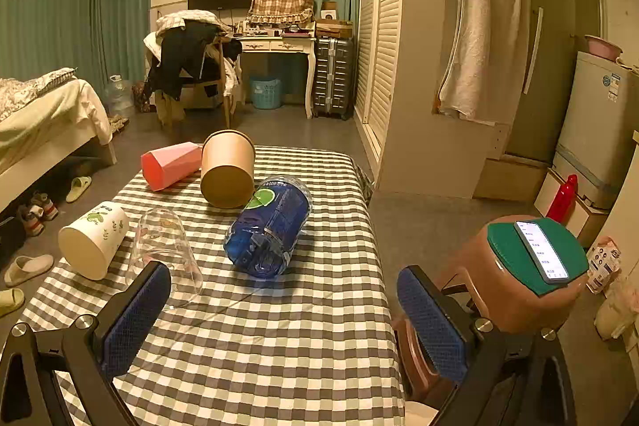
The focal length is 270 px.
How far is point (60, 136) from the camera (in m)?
1.073
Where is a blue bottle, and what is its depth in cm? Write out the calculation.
Position in the image: (259, 243)
Opposite edges: (241, 211), (297, 237)
Apparent span = sqrt((297 - 241)**2 + (237 - 211)**2) = 62 px
Actual span ~ 6.2 cm
Distance = focal length * actual span / apparent span = 270 * 6.2 / 62 = 27.0 cm
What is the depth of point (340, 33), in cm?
201.8
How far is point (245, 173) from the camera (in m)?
0.355
